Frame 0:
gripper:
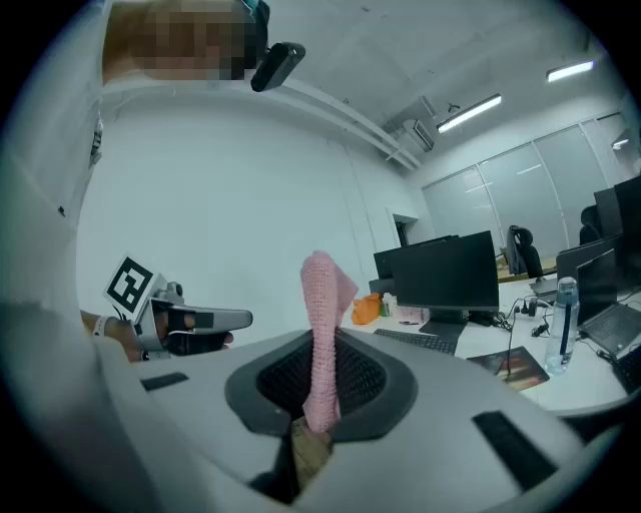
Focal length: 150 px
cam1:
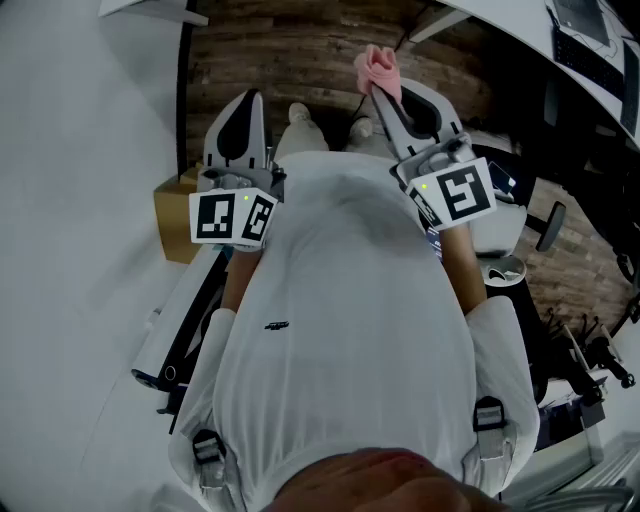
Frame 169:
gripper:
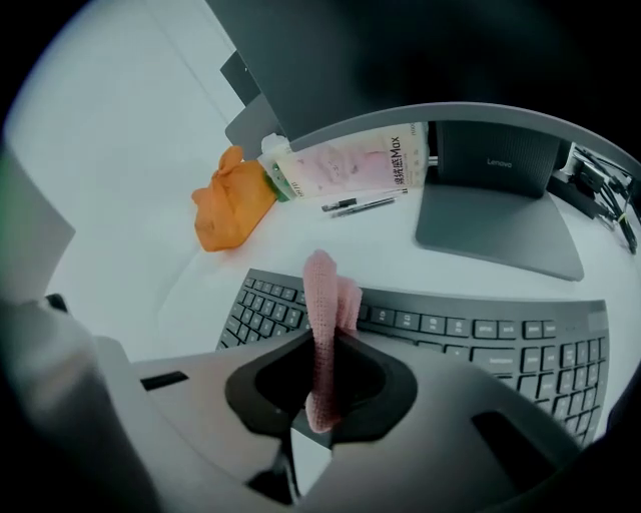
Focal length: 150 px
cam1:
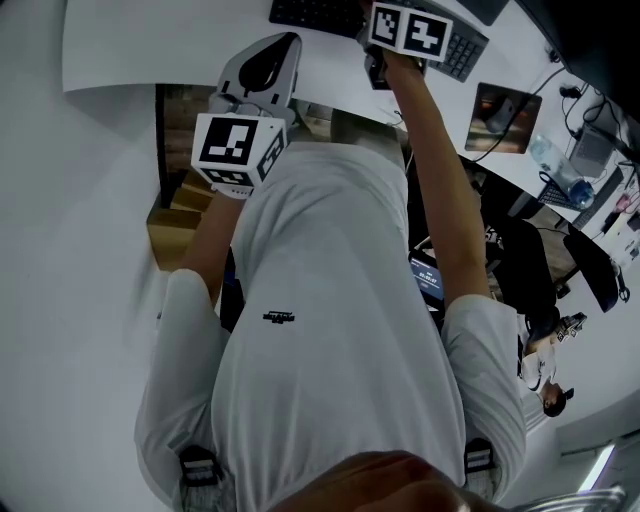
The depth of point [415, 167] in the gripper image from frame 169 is 0.187 m.
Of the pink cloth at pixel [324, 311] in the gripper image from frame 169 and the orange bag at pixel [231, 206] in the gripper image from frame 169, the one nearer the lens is the pink cloth.
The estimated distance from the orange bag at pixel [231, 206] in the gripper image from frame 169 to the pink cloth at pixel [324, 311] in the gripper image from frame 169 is 0.335 m.
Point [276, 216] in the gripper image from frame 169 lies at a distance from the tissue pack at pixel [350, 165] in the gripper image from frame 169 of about 0.203 m.
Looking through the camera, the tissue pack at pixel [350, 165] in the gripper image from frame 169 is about 0.228 m away.
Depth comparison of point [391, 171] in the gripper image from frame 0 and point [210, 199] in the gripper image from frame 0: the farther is point [391, 171] in the gripper image from frame 0.
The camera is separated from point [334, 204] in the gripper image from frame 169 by 0.261 m.
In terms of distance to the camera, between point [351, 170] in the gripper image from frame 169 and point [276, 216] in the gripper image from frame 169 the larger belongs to point [276, 216] in the gripper image from frame 169.
